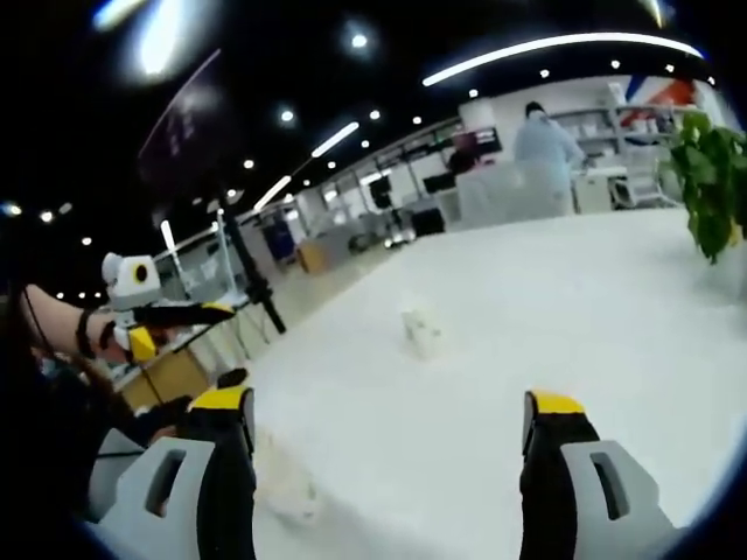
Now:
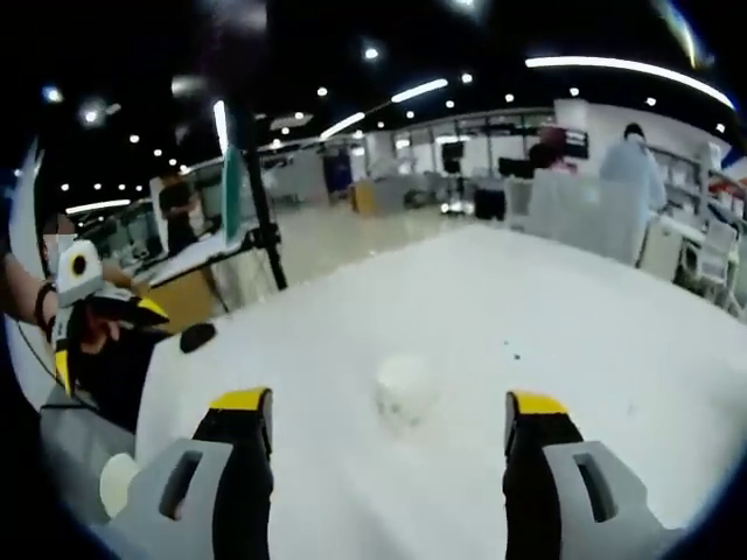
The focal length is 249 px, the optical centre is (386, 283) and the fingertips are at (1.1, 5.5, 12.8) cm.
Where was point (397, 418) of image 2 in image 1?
[424, 332]
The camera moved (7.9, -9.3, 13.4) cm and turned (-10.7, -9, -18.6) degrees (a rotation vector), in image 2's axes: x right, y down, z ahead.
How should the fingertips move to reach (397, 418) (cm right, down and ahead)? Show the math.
Same point in image 1: (424, 332)
Lens distortion: too large to triangulate
Depth ≈ 20.8 cm
Right of the camera ≈ 1.1 cm
Down from the camera ≈ 12.6 cm
From the fingertips = (right, down, depth) - fingertips = (1.1, 12.6, 20.8) - (1.1, 5.5, 12.8) = (0.0, 7.1, 8.0) cm
Between the fingers? no
